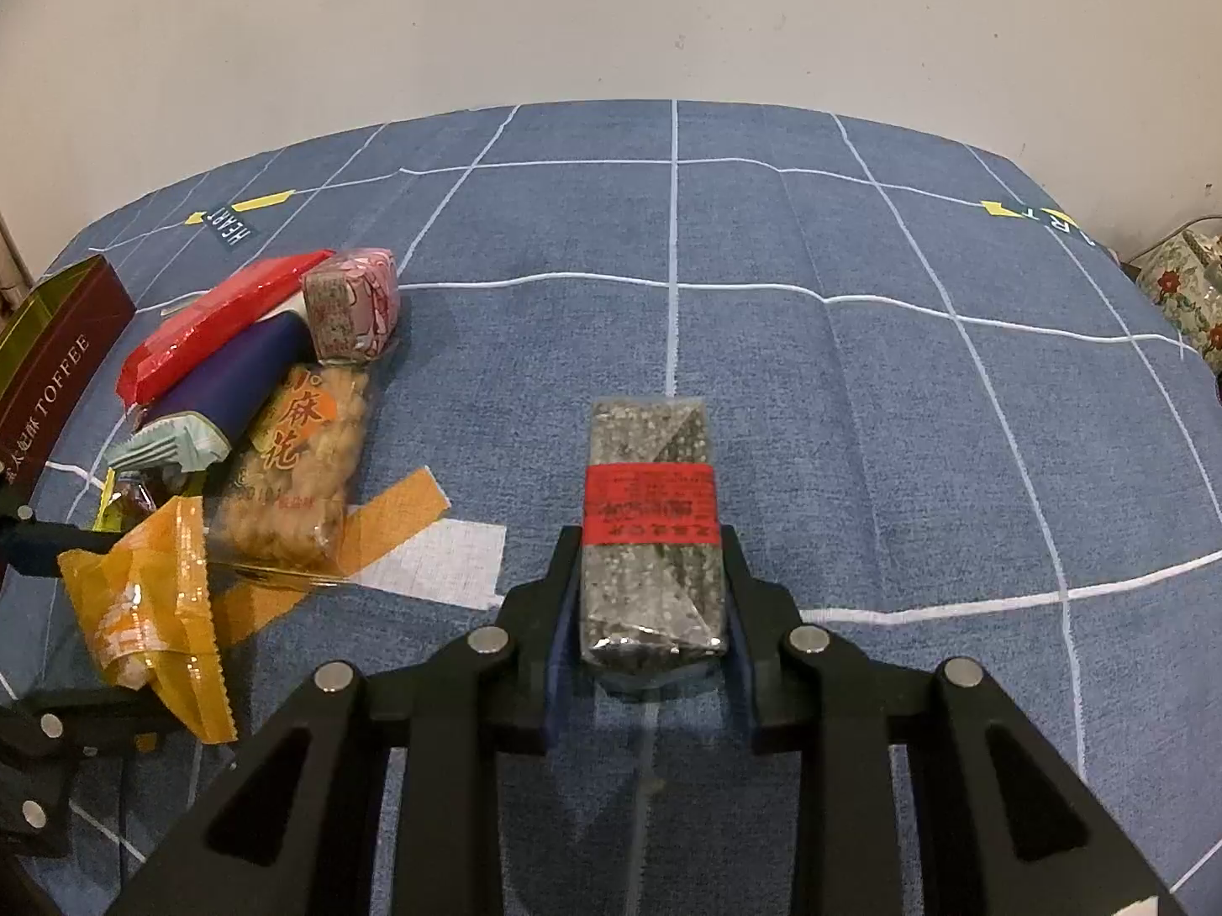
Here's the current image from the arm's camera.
Turning the picture 90 degrees clockwise into portrait, which half would hold the pink-wrapped block at [350, 295], the top or bottom?
top
If this photo were flipped horizontally, which side would the pink-wrapped block at [350, 295] be on, left or right?
right
